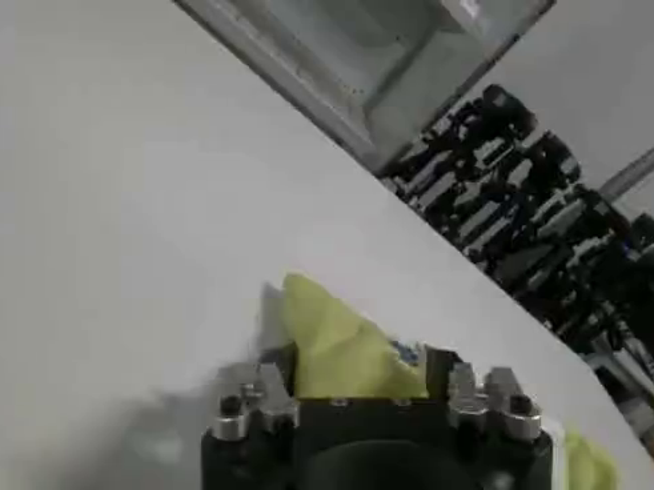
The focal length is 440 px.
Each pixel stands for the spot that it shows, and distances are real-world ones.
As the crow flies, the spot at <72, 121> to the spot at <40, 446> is 7 inches.
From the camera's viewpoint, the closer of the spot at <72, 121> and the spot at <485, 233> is the spot at <72, 121>.
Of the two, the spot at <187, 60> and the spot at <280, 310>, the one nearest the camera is the spot at <280, 310>.
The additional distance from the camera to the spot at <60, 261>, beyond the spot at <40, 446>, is 2 inches.
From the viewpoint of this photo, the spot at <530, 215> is 54 inches away.
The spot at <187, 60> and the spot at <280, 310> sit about 11 inches from each other.
